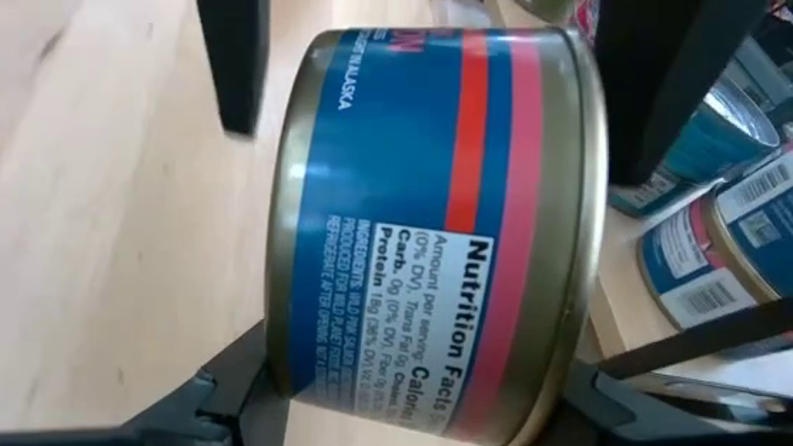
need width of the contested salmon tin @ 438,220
roughly 0.047 metres
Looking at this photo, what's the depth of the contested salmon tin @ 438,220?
roughly 0.066 metres
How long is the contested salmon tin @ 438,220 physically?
roughly 0.068 metres
